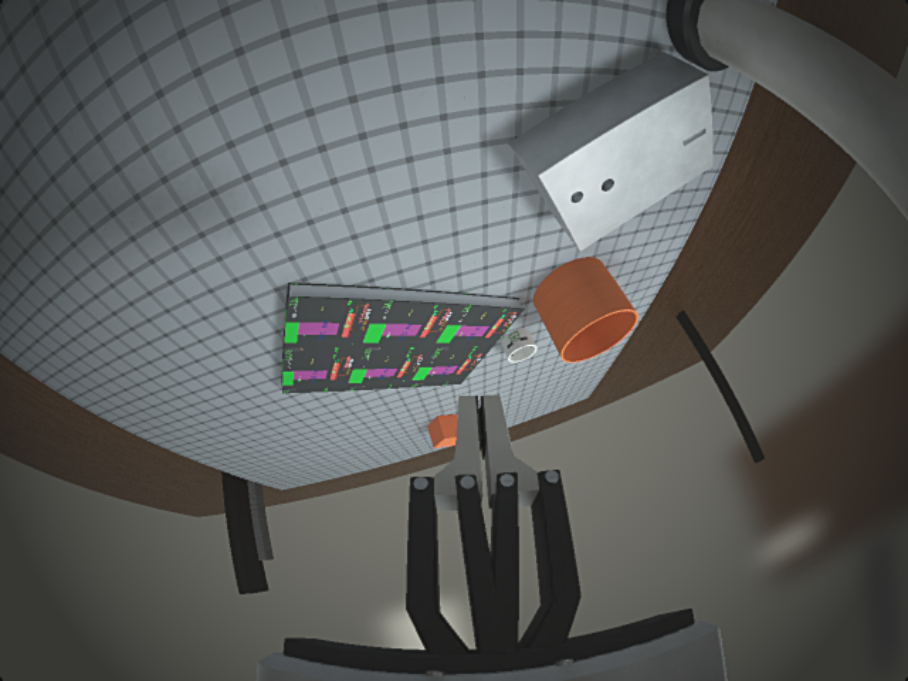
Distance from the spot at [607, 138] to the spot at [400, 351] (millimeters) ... 284
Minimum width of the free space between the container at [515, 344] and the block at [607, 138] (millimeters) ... 180
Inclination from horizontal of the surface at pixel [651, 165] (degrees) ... 0
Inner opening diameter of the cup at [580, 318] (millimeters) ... 94
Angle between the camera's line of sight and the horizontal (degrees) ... 30
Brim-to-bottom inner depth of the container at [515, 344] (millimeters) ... 22
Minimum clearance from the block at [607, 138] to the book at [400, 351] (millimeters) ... 109
